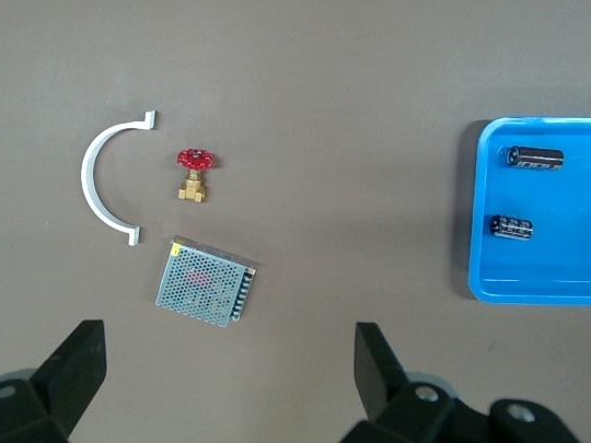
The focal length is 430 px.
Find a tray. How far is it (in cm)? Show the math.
Location: (555, 267)
Edges: (535, 118), (535, 303)
Size in the image = 303 − 118 = 185 px
True size ≈ 26.1 cm
Depth = focal length × true size / size in the image = 430 × 26.1 / 185 = 60.7 cm
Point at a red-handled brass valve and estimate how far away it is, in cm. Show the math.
Location: (198, 161)
Edges: (195, 150), (195, 201)
Size in the image = 201 − 150 = 51 px
True size ≈ 7.4 cm
Depth = focal length × true size / size in the image = 430 × 7.4 / 51 = 62.4 cm
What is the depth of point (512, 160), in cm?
58.5
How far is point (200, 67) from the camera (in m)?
0.610
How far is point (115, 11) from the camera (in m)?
0.606
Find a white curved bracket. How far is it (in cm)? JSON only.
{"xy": [101, 210], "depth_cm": 62.5}
